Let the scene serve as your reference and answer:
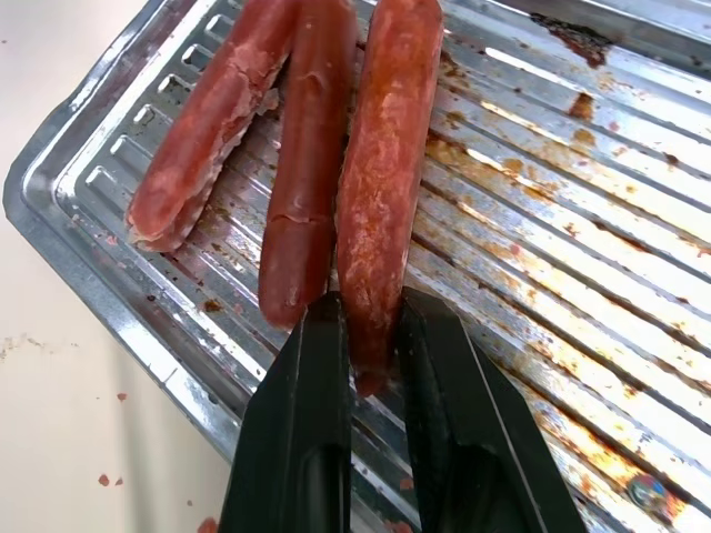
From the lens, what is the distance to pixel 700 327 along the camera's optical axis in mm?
92

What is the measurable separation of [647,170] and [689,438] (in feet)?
0.198

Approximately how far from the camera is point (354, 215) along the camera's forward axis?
0.316ft

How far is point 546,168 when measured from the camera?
0.363 feet

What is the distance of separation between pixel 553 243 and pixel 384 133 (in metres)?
0.049

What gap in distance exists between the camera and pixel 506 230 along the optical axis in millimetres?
109

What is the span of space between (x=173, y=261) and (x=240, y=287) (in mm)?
24

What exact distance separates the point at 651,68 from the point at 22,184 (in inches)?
7.24

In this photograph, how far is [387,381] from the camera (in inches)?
4.13

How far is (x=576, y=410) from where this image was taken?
0.312ft

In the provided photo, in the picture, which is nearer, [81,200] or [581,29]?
[581,29]

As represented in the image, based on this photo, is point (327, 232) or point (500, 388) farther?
point (327, 232)

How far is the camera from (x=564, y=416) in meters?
0.095

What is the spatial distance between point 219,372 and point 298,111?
0.071 metres

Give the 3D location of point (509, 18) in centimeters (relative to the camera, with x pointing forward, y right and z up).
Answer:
(12.3, 4.5, 7.0)

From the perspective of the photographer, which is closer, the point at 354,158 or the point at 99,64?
the point at 354,158

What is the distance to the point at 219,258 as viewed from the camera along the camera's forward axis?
127mm

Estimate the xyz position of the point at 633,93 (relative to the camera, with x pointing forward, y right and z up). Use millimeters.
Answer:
(110, 72, 43)

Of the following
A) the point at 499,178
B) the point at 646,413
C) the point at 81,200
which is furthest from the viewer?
the point at 81,200

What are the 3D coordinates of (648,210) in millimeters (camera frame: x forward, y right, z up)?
(102, 70, 13)

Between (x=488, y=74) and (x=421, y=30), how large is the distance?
28 mm

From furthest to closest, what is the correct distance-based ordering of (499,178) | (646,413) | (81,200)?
1. (81,200)
2. (499,178)
3. (646,413)

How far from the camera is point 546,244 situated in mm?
106
